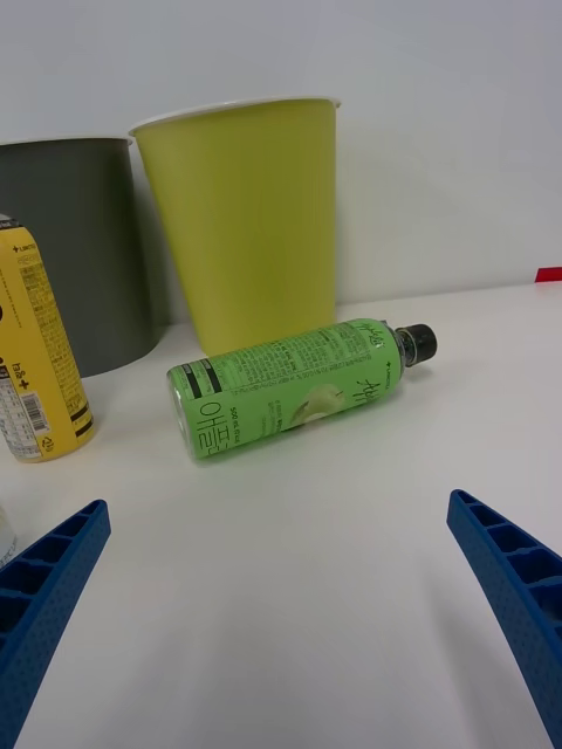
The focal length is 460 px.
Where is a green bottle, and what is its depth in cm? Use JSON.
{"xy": [294, 386], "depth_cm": 30.4}
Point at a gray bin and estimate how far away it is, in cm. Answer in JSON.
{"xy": [69, 256], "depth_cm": 44.0}
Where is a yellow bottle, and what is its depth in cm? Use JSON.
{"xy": [35, 352], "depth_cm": 31.2}
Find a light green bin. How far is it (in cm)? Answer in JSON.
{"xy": [252, 222], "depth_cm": 41.1}
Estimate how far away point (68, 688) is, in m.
0.179
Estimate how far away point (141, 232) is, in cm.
53.2
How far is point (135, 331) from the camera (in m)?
0.517
